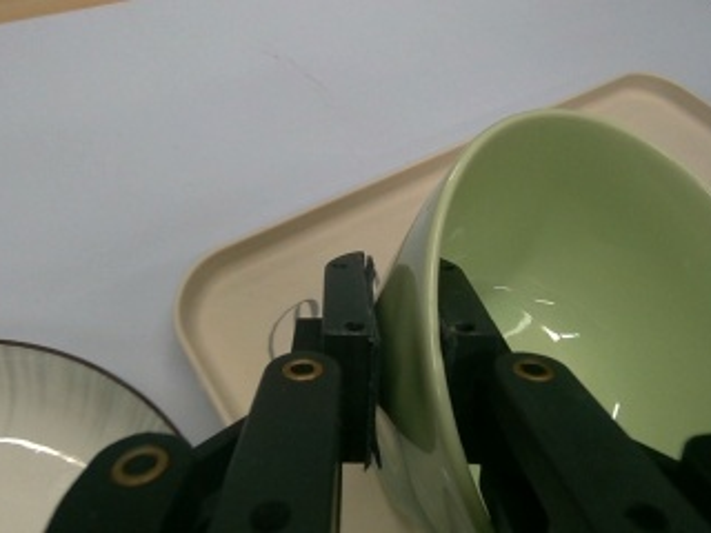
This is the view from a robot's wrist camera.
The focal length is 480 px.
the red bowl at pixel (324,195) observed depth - not visible
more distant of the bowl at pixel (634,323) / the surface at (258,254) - the surface at (258,254)
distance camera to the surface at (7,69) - 27.1 cm
